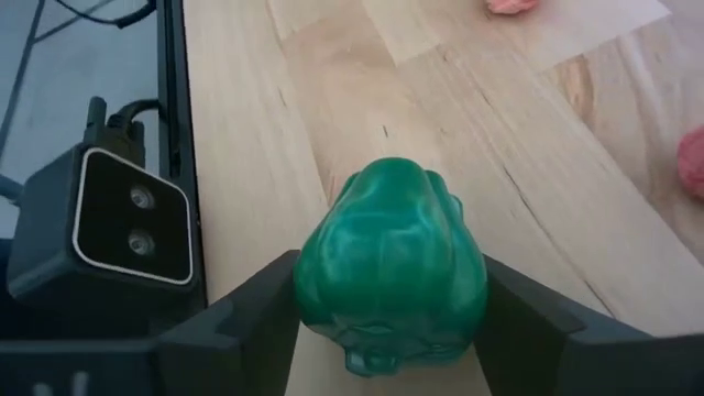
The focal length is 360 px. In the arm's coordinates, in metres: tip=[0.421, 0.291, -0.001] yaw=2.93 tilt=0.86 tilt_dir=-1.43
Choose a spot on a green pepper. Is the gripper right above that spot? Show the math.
Green pepper: pixel (391, 259)
Spot straight below the gripper: (383, 259)
Error right in the picture ~ 0.013 m
Error up in the picture ~ -0.011 m
Picture right, in the arm's axes = (cos(yaw), sin(yaw)) = (cos(2.93), sin(2.93)) = (-0.978, 0.210)
Picture up, in the arm's axes = (-sin(yaw), cos(yaw)) = (-0.210, -0.978)
Move = error right * picture right + error up * picture up = 0.013 * (-0.978, 0.210) + (-0.011) * (-0.210, -0.978) = (-0.010, 0.013) m
Target = tip + move = (0.421, 0.291) + (-0.010, 0.013) = (0.411, 0.304) m
Distance to move = sqrt((-0.010)**2 + 0.013**2) = 0.016 m
Lined up (within 0.02 m)? 0.016 < 0.02, so yes
